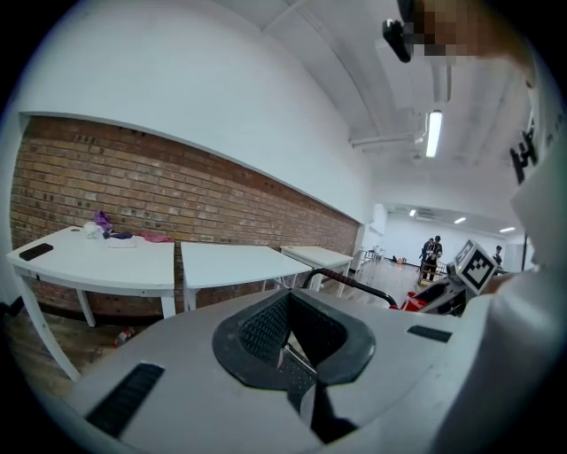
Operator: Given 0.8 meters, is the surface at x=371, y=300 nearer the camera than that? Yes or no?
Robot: no
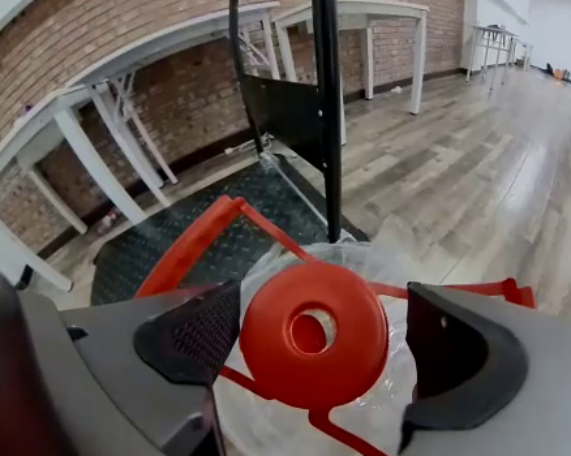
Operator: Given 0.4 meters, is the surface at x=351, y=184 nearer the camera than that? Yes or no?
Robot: no
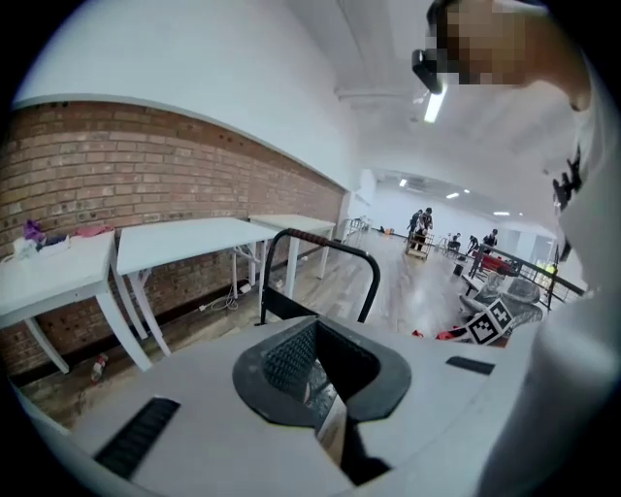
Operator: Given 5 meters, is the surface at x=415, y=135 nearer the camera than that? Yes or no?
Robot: yes
